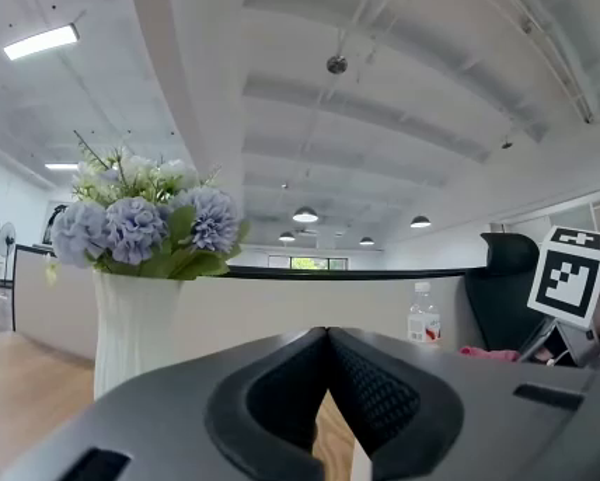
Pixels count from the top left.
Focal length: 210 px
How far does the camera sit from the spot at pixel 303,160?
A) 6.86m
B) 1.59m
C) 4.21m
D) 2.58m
C) 4.21m

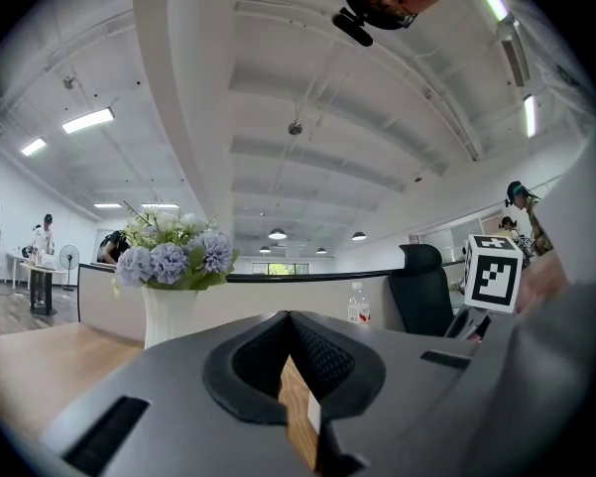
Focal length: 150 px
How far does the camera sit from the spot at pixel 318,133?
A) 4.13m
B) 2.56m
B) 2.56m

